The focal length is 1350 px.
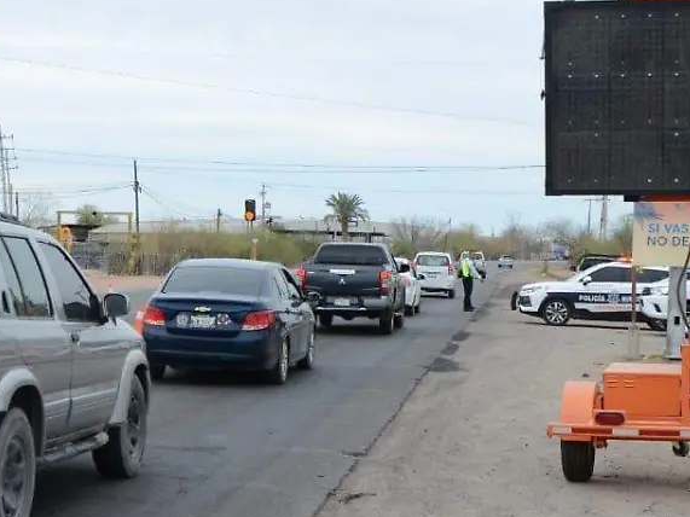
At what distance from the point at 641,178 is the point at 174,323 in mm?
8418

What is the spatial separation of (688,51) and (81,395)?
15.9ft

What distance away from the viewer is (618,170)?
9655 millimetres

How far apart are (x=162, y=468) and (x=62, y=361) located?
262 centimetres

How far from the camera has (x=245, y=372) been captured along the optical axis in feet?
60.8

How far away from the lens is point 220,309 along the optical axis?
16.8 meters

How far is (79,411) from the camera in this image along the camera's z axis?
867cm

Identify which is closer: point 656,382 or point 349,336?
point 656,382

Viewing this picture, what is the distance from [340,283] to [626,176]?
1824 centimetres

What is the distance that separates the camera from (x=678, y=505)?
385 inches

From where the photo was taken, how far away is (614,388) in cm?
1030

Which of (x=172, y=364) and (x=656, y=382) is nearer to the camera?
(x=656, y=382)

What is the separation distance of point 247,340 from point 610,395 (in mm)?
7199

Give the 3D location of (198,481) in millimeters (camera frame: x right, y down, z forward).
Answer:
(-1099, 1677, 10073)

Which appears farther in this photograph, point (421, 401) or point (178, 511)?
point (421, 401)

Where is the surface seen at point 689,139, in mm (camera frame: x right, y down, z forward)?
(2412, -833, 9595)

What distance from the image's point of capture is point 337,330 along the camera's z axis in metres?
29.5

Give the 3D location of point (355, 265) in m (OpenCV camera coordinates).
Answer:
(0.23, 0.14, 28.79)

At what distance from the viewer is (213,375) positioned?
1824 centimetres

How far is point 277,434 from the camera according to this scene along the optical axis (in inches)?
508

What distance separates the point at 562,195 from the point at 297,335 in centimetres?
915

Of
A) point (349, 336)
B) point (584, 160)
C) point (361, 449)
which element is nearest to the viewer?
point (584, 160)

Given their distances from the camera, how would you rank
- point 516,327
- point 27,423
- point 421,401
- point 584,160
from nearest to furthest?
point 27,423 < point 584,160 < point 421,401 < point 516,327
